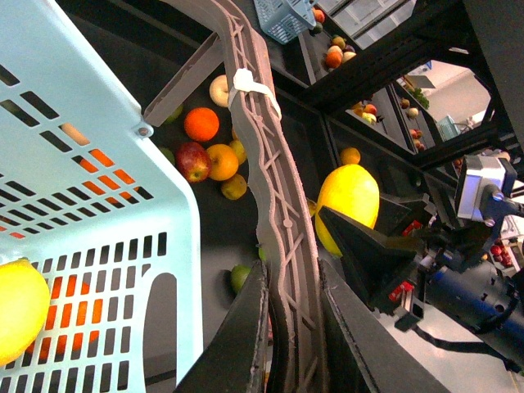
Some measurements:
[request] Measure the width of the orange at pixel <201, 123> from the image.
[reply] It measures about 77 mm.
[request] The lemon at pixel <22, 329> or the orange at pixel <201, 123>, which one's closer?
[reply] The lemon is in front.
